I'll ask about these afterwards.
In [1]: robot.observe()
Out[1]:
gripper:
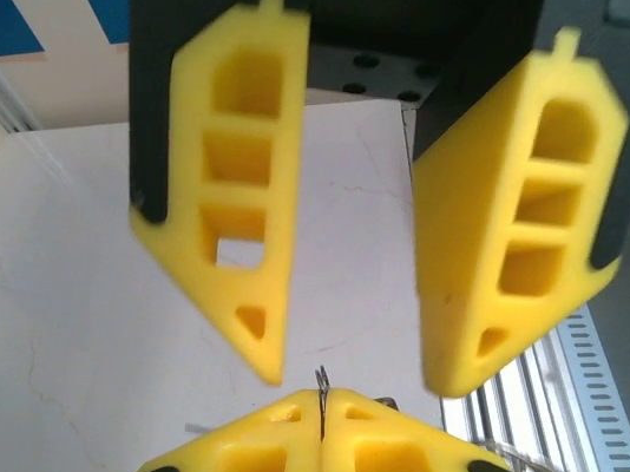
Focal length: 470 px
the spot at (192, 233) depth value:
7.4 cm.
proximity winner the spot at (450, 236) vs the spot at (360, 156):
The spot at (450, 236).
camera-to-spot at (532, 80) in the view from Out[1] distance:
7.0 cm.
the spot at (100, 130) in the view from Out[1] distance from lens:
81.2 cm.
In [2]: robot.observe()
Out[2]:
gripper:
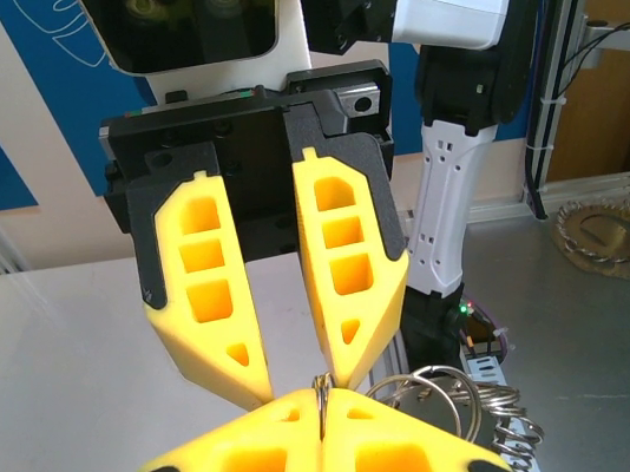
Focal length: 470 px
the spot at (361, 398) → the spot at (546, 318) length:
67.1 cm.
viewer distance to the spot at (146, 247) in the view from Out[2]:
11.8 cm.
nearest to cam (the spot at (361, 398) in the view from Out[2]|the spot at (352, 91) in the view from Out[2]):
The spot at (361, 398) in the view from Out[2].
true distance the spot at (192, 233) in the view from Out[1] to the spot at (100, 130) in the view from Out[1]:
84.0 cm.
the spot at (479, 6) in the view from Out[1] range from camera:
9.0 cm.
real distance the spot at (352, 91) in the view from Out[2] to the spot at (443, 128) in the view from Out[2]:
31.8 cm.
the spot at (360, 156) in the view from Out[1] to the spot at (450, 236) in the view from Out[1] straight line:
61.3 cm.
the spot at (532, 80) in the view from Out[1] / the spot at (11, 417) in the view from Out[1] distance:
63.0 cm.
